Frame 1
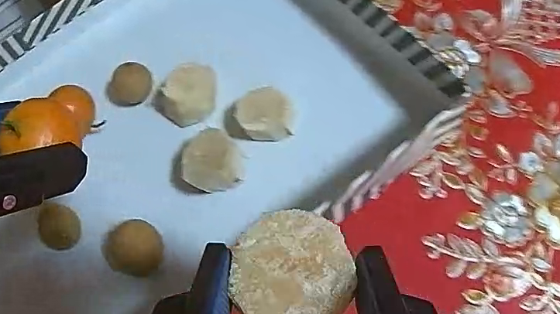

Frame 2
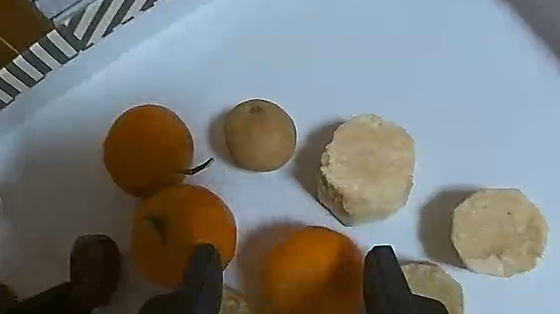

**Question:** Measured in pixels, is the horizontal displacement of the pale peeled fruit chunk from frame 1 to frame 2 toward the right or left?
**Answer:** right

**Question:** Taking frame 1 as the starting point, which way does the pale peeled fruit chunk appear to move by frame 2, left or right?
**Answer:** right

